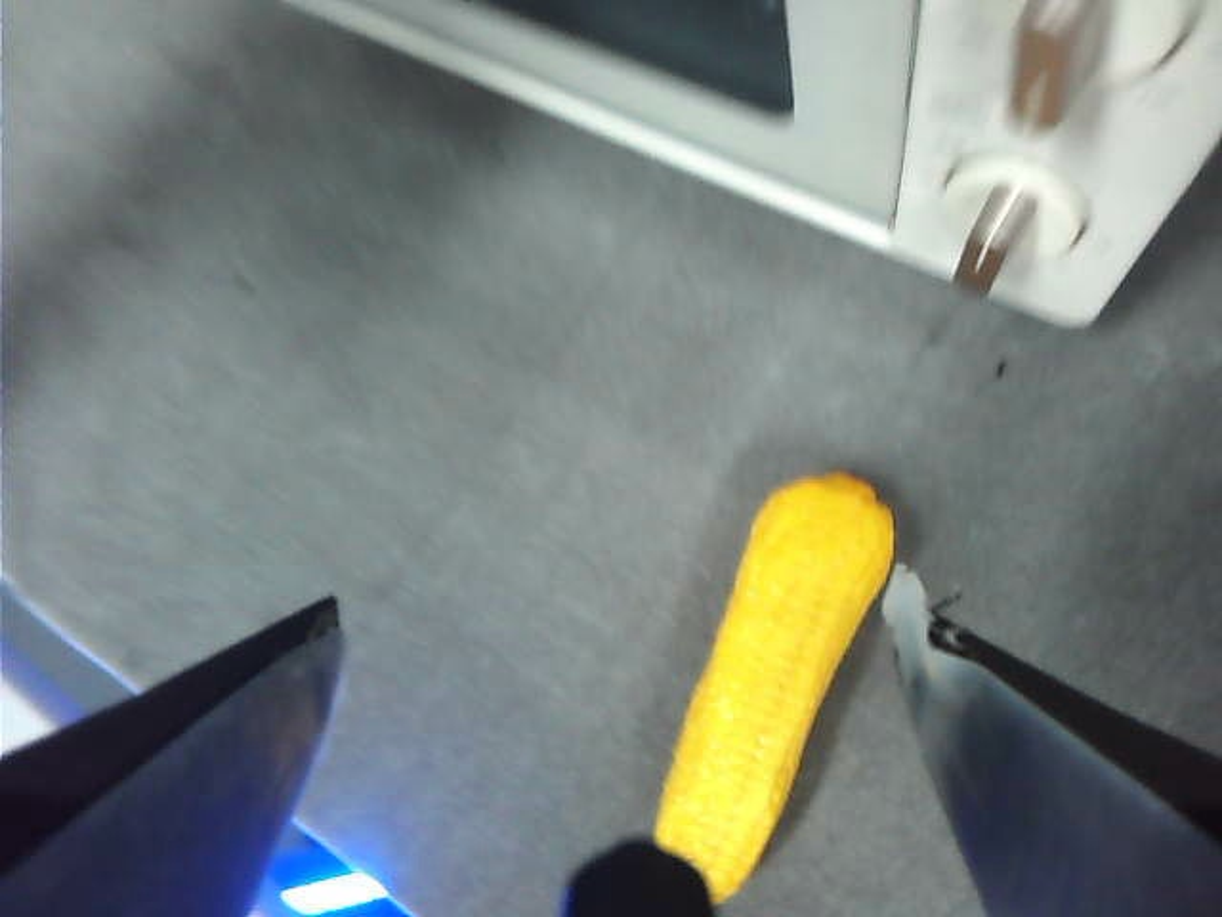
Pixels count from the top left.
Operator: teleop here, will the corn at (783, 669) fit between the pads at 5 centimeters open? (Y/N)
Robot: Y
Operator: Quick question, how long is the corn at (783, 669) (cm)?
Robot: It's about 13.0 centimeters long.
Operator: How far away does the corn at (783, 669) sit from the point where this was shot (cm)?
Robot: It's about 26.5 centimeters away.
